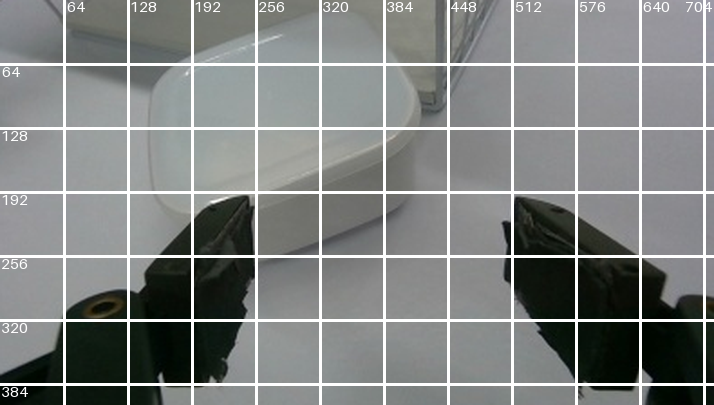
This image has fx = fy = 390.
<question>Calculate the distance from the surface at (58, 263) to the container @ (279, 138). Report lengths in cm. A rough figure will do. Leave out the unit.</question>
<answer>18</answer>
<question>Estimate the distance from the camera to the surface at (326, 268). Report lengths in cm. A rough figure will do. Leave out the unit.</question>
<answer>21</answer>
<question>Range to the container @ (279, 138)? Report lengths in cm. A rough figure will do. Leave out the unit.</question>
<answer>17</answer>
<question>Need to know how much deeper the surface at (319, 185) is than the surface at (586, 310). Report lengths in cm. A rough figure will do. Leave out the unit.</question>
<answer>10</answer>
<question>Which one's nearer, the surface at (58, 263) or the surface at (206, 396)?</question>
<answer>surface at (206, 396)</answer>
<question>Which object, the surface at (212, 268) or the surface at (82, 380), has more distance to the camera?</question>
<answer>surface at (212, 268)</answer>
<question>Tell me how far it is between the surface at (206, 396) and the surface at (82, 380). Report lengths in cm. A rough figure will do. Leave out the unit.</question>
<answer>15</answer>
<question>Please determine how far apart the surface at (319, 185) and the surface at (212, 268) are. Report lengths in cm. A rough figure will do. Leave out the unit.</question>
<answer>10</answer>
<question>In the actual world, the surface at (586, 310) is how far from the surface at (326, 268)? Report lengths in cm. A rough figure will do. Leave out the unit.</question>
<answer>15</answer>
